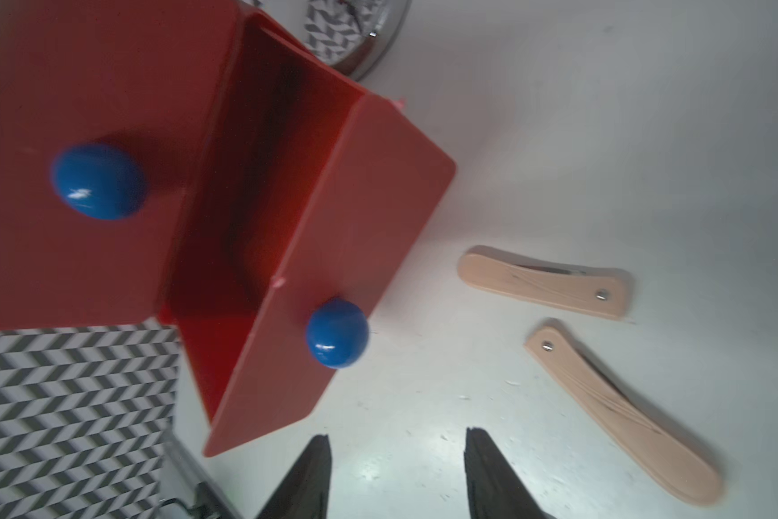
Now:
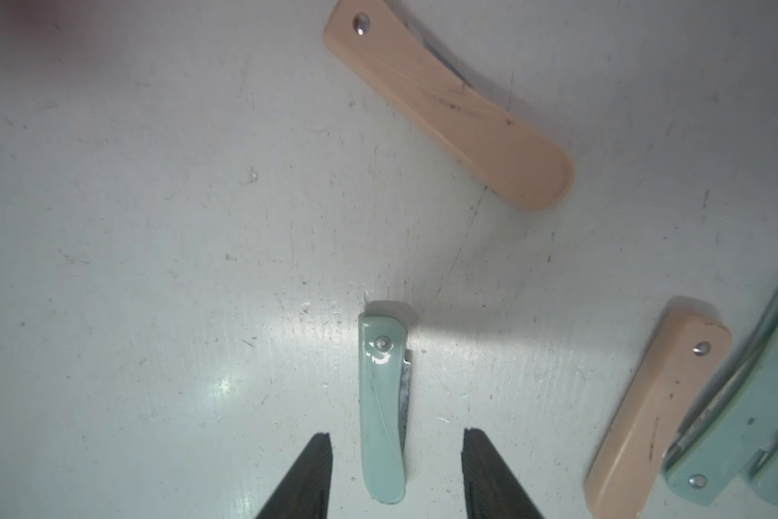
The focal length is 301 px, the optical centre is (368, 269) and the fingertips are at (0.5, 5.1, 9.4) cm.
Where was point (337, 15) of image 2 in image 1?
[532, 338]
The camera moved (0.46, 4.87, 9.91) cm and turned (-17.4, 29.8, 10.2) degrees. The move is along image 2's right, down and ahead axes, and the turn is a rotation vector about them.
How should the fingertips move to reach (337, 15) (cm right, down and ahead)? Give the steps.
Match in image 1: (532, 338)
Lens distortion: small, but non-square pixels can throw off triangulation
Estimated depth ≈ 10.4 cm
Right of the camera ≈ -1.1 cm
Down from the camera ≈ -8.2 cm
From the fingertips = (right, down, depth) − fingertips = (-1.1, -8.2, 10.4) − (0.5, 5.1, 9.4) = (-1.6, -13.3, 1.0) cm
Is that point where the fingertips would close? no
